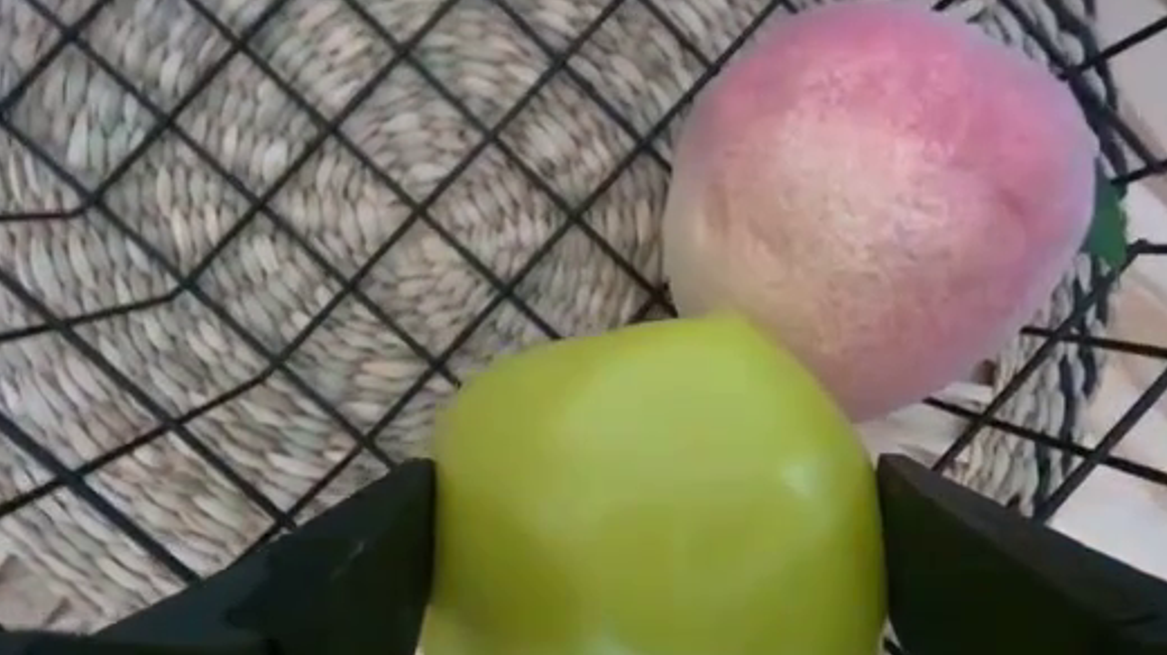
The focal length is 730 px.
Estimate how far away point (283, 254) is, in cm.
17.6
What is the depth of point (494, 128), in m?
0.18
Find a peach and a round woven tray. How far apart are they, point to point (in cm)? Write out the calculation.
Peach: pixel (883, 203), depth ≈ 12.4 cm
Round woven tray: pixel (95, 261), depth ≈ 17.3 cm
Offset across the image ≈ 16.8 cm
Depth offset = 17.3 - 12.4 = 4.9 cm
Total distance = √(offset across the image² + depth offset²) = √(16.8² + 4.9²) = 17.5 cm
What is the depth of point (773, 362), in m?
0.09
